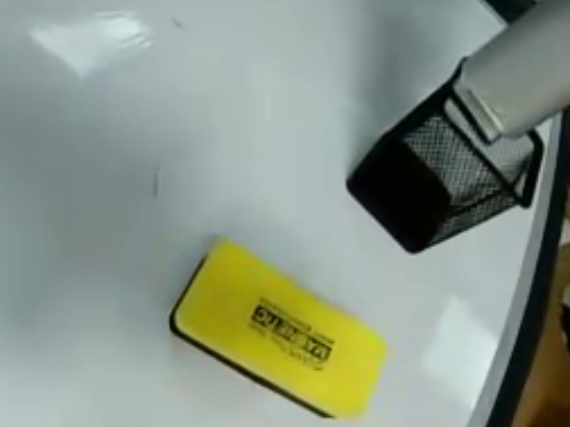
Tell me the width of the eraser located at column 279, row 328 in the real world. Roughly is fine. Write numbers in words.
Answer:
five centimetres
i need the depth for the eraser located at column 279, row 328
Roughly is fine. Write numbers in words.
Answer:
twenty-two centimetres
